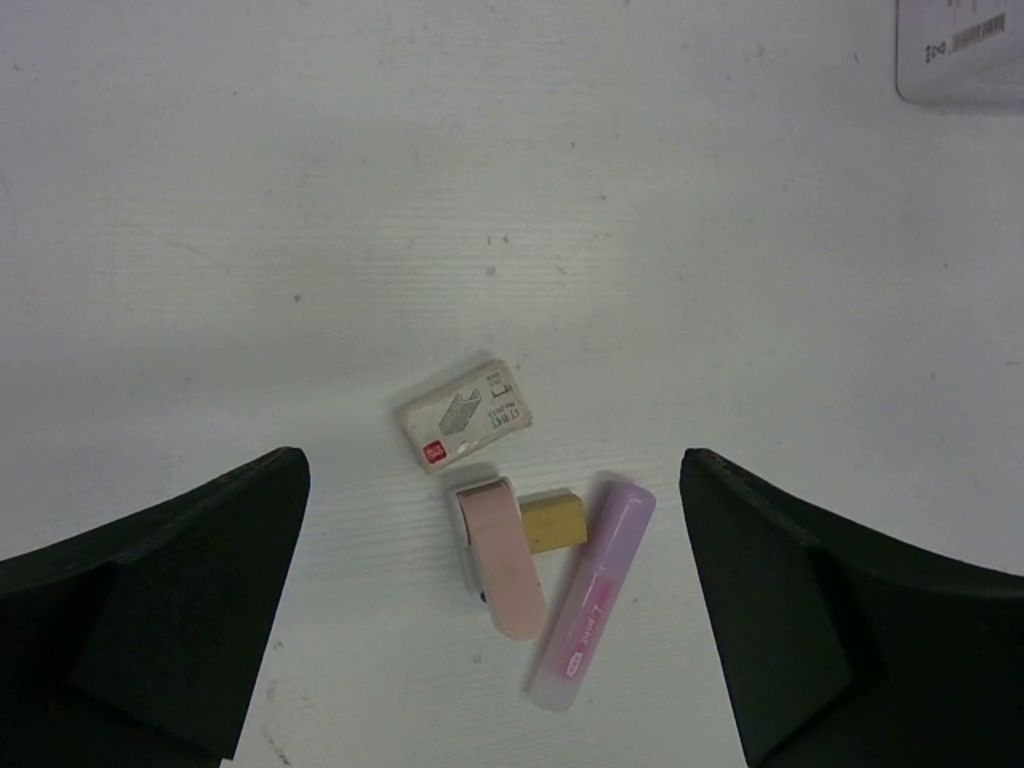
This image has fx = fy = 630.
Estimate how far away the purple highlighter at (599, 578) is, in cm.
32.3
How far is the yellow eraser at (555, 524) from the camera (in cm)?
29.2
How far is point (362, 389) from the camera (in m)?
0.274
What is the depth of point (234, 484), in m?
0.115
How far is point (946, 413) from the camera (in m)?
0.370
